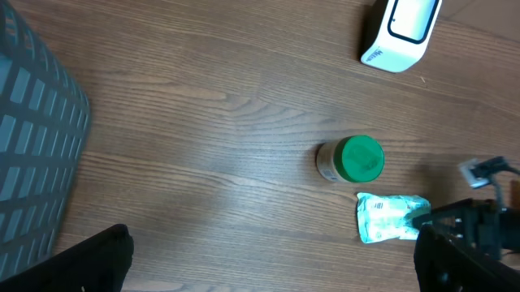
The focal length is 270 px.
Question: If I poke the grey basket @ 44,102 on its right side, will it slide toward the centre of the photo?
Answer: no

Question: Where would the jar @ 351,156 land, bottom or top, once the image is given a quarter-turn counterclockwise?
Answer: top

